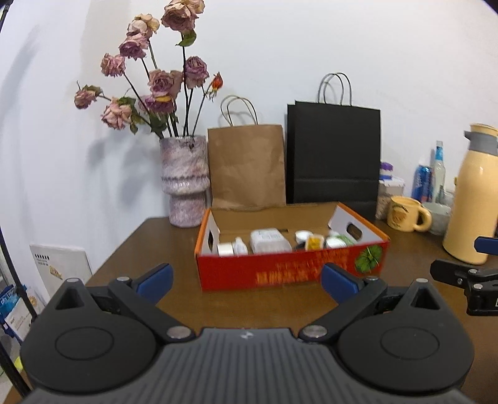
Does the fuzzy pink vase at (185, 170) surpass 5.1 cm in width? Yes
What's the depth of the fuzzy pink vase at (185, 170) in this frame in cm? 55.7 cm
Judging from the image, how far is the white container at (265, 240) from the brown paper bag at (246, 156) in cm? 27.1 cm
